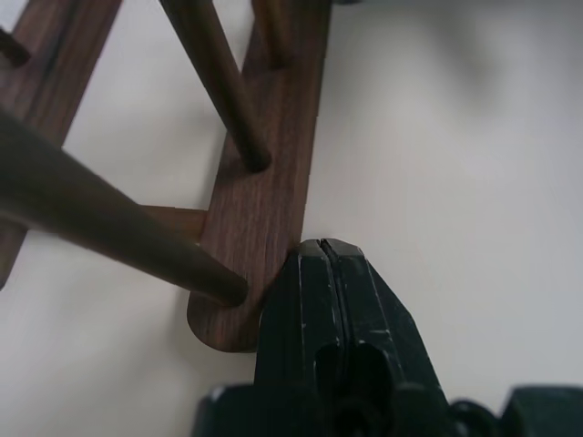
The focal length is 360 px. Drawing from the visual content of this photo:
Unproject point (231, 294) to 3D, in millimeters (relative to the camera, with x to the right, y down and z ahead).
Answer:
(-13, 17, 83)

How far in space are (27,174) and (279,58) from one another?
0.302 feet

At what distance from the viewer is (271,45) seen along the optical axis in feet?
0.346

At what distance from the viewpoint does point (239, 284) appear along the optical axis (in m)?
0.084

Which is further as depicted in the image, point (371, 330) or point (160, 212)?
point (160, 212)

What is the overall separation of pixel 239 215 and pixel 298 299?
38 millimetres

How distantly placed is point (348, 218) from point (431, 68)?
0.062m

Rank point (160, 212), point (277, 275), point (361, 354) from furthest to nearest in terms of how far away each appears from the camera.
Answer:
1. point (160, 212)
2. point (277, 275)
3. point (361, 354)

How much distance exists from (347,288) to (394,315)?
1.0 centimetres

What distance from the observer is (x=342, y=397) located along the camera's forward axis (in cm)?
6.3

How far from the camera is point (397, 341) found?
0.061 metres

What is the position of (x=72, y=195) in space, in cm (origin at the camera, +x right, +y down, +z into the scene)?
(-2.9, -0.3, 4.8)

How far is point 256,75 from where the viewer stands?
0.117m

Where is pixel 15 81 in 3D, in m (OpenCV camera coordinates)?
(-0.113, -0.057, 0.148)

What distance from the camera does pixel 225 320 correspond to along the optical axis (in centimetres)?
9.1

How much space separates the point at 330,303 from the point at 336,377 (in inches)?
0.50

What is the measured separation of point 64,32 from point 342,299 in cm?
16.9

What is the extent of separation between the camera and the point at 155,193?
12.6cm

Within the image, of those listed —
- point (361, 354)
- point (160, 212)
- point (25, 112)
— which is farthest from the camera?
point (25, 112)

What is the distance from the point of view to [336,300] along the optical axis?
0.068 metres

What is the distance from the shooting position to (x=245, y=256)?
0.093m

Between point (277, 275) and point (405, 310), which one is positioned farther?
point (277, 275)

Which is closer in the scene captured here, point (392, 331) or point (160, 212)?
point (392, 331)
